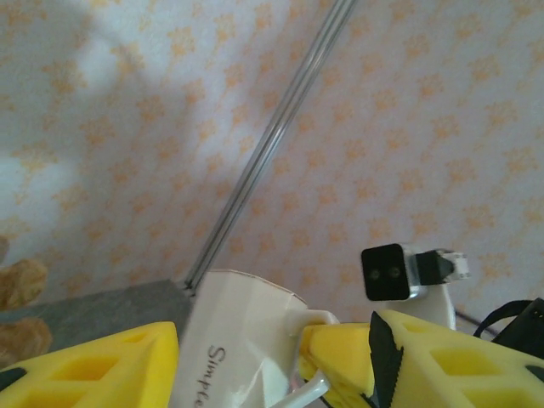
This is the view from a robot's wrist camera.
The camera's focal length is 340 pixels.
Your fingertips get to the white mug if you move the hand 0.019 m to the left, 0.087 m down and 0.066 m forward.
